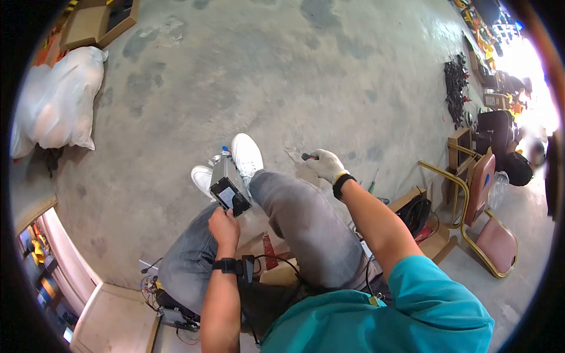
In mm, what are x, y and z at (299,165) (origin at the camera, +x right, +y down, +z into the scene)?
(71, -45, 748)

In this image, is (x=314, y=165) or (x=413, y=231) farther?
(x=413, y=231)

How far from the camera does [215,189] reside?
0.45 metres

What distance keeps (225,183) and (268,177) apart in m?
0.12

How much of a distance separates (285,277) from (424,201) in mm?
872

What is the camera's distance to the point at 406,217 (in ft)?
2.73

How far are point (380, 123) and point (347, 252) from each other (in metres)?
0.68

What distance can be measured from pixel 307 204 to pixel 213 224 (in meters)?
0.24

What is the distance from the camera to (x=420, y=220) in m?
0.80

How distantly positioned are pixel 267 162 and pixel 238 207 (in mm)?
282

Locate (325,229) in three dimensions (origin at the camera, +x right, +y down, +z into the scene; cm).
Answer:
(7.0, 8.7, 28.1)

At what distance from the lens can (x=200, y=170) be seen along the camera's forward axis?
647 mm

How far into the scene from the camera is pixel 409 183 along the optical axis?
2.837 feet

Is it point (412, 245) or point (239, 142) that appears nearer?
point (412, 245)

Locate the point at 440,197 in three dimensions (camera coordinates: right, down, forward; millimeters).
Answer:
(1089, 151, 879)

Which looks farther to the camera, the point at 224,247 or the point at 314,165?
the point at 314,165

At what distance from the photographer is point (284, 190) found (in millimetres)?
327

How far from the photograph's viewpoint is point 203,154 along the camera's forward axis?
65.0 centimetres

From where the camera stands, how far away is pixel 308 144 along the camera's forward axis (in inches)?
29.17

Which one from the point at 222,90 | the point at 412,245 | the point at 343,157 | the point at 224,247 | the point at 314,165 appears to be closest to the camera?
the point at 412,245

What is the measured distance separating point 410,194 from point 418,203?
0.234 feet

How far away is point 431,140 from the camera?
30.64 inches

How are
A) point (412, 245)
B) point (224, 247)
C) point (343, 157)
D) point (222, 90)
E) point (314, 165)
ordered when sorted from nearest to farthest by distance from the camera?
point (412, 245), point (224, 247), point (314, 165), point (222, 90), point (343, 157)
